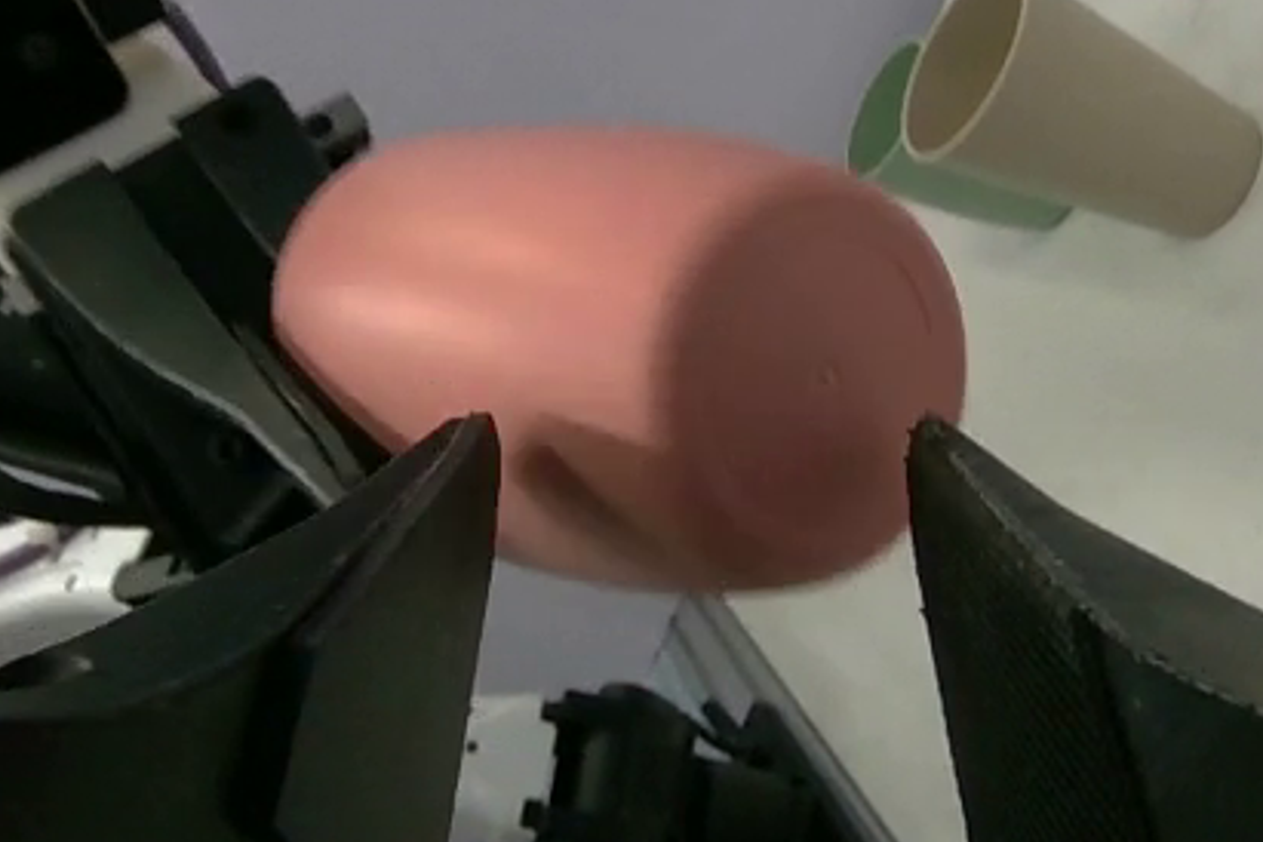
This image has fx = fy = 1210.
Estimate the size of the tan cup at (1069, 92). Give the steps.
Actual span ≈ 14.4 cm
Endpoints: (922, 49), (1261, 149)
Span in pixels = sqrt((1261 - 922)^2 + (149 - 49)^2) = 353 px
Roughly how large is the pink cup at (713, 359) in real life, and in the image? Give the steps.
Actual span ≈ 9.7 cm
Endpoints: (299, 359), (963, 359)
Span in pixels = 963 - 299 = 664 px
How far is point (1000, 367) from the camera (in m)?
0.621
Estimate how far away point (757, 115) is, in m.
0.880
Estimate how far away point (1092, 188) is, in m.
0.478
